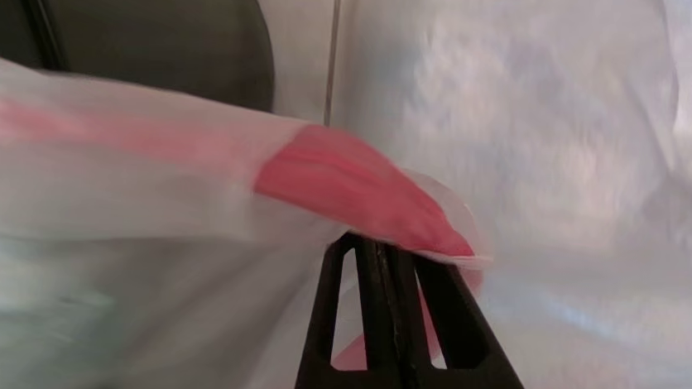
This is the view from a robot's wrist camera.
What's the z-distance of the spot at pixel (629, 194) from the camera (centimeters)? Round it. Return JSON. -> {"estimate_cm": 21}
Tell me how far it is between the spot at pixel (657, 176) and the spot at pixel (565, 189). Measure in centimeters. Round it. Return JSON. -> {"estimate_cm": 3}
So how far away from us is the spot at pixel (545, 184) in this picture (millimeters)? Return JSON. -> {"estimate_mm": 225}
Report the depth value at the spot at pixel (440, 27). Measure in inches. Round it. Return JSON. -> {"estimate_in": 9}
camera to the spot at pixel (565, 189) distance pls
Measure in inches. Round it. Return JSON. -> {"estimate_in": 9}
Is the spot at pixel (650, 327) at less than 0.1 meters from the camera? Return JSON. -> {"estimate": false}
